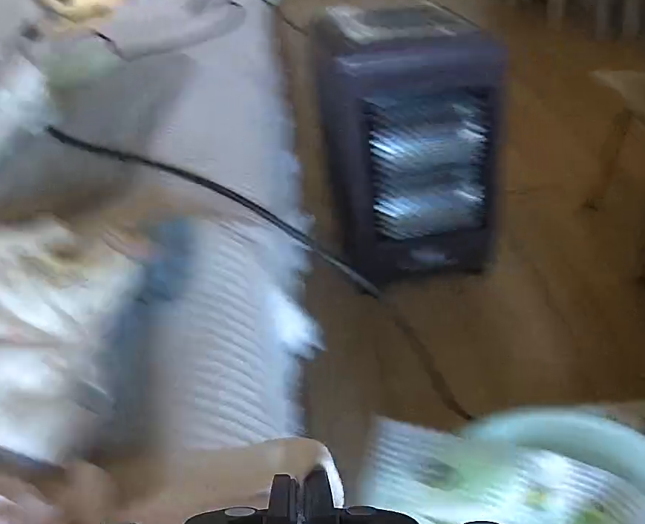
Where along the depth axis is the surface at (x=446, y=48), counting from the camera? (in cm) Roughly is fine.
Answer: About 68 cm from the camera.
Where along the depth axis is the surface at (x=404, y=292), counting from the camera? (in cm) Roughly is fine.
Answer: I'd say 92 cm.
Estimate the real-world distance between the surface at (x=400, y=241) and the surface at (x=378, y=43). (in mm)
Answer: About 311 mm apart.
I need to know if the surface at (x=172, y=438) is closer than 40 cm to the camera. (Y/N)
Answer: Y.
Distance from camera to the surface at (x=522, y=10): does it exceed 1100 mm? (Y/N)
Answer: Y.
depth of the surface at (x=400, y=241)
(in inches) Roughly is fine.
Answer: I'd say 34 in.
